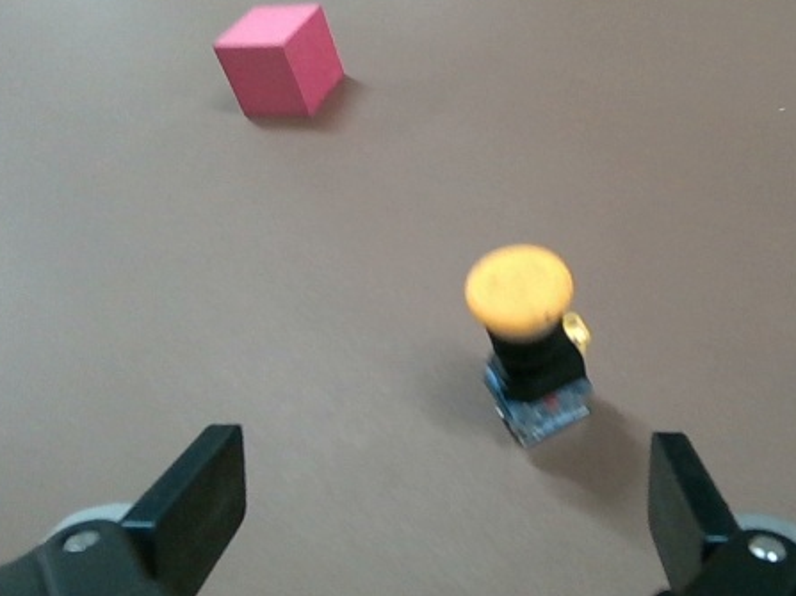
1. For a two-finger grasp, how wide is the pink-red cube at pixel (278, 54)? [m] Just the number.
0.078
